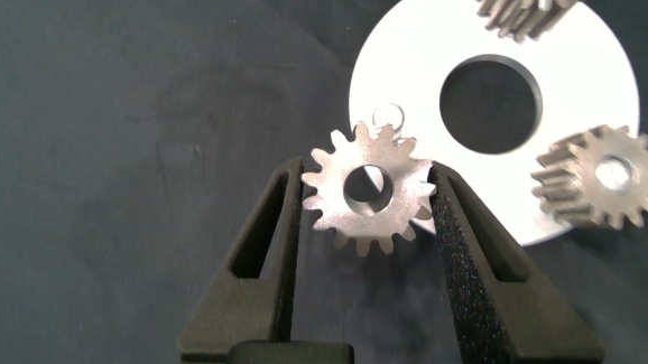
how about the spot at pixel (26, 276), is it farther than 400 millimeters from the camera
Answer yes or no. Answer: No
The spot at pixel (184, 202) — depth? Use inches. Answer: 7.4 inches from the camera.
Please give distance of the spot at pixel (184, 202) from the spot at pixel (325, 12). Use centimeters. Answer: Around 12.4 centimeters, point to point.
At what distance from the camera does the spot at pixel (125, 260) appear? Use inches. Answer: About 7.4 inches.
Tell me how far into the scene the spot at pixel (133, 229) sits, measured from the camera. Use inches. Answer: 7.4 inches, roughly.
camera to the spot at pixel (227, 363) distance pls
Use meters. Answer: I'd estimate 0.061 meters.
